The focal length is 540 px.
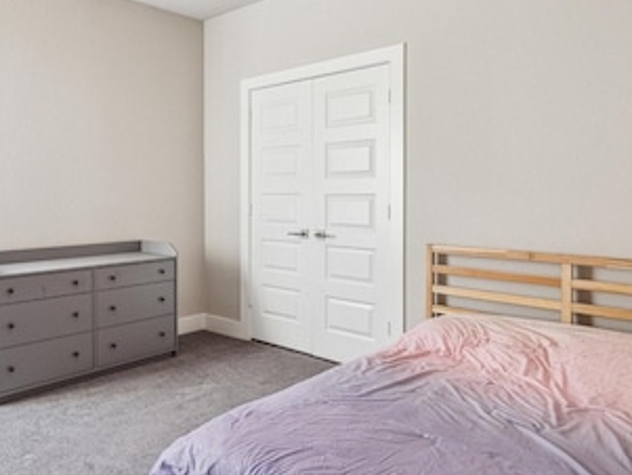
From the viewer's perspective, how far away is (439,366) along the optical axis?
2535 mm

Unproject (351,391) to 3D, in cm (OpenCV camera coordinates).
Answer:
(11, 58, 213)

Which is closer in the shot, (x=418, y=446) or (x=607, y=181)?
(x=418, y=446)

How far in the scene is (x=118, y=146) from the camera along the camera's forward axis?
398 centimetres

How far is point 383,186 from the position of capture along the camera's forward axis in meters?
3.70

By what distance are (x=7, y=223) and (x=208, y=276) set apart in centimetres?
186

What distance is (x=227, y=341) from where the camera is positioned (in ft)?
14.5

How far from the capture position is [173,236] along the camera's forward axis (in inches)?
176

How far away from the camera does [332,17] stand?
3856mm

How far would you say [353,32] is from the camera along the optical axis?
377cm

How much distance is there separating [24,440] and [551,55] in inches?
132

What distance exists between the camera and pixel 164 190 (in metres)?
4.38

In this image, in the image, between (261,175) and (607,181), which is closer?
(607,181)

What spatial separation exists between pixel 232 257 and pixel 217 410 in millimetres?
1736

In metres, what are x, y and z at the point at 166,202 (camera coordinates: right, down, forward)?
(-1.28, -0.29, 4.40)

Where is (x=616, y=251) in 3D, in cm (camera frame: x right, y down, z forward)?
(140, 6, 296)

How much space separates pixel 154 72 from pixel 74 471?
3101 millimetres

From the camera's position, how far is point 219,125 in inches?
180

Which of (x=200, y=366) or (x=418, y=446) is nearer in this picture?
(x=418, y=446)

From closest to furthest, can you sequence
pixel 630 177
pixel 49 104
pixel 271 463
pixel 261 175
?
pixel 271 463 < pixel 630 177 < pixel 49 104 < pixel 261 175

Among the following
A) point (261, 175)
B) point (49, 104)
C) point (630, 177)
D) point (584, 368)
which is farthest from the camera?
point (261, 175)

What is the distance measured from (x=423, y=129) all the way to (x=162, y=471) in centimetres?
257

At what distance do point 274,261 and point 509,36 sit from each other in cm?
220
